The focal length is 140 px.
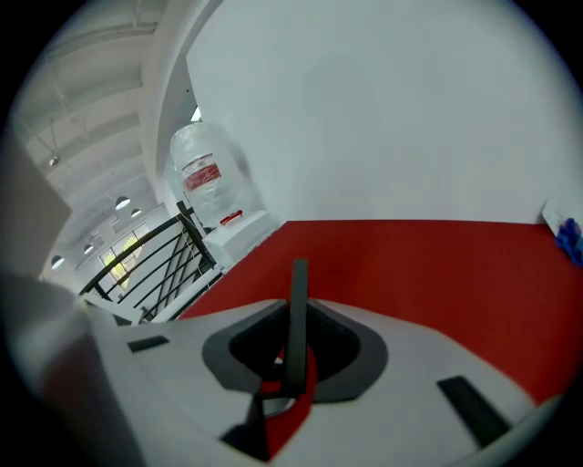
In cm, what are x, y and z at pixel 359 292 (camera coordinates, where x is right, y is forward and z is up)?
(12.8, 24.5, -11.8)

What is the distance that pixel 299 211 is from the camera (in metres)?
0.62

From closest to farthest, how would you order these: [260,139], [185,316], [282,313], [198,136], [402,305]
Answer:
1. [282,313]
2. [402,305]
3. [185,316]
4. [198,136]
5. [260,139]

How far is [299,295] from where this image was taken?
4.66 inches

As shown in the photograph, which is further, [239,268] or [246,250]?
[246,250]

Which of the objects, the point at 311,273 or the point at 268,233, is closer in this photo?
the point at 311,273

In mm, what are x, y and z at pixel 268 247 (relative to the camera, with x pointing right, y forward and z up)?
(-101, 522, -58)

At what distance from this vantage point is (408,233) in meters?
0.33

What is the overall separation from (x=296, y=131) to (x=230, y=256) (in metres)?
0.53

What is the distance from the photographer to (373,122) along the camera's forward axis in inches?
11.59

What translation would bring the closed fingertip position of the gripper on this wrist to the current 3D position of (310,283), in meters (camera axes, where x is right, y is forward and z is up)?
(0.043, 0.203, -0.065)

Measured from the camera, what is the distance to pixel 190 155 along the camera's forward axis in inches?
16.52

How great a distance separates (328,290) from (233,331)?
251 millimetres

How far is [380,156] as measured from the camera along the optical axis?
0.34 metres

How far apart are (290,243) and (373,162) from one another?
1.251ft

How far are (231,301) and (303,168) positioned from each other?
50.5 centimetres

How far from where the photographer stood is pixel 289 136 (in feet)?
1.49

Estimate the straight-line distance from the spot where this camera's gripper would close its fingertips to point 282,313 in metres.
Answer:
0.01

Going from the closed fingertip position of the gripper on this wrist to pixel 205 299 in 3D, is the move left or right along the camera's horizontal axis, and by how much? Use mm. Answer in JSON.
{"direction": "left", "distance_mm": 269}

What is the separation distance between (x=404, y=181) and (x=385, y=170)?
0.06 m

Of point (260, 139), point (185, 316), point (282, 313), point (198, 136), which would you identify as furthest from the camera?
point (260, 139)

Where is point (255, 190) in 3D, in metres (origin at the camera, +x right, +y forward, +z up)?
(-0.211, 0.714, 0.230)

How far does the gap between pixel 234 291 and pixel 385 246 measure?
1.415 ft

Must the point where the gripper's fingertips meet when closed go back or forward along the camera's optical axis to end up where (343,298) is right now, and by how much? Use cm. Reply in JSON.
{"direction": "forward", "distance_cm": 13.9}

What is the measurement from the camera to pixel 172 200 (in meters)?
3.49

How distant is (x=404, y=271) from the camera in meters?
0.24
